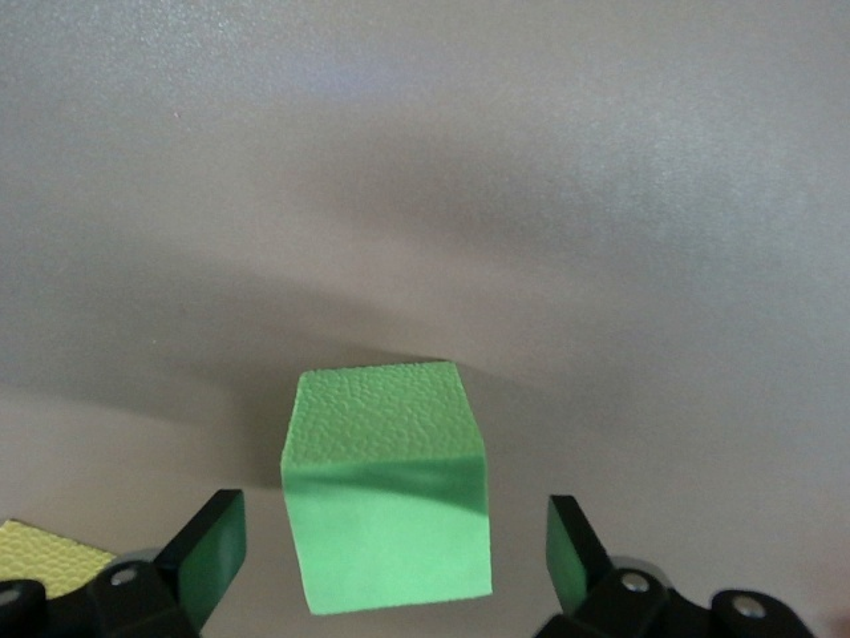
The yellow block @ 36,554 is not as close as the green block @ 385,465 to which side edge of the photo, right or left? Right.
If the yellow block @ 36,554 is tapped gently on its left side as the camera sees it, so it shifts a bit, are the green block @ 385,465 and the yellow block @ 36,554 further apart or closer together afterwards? Closer together.
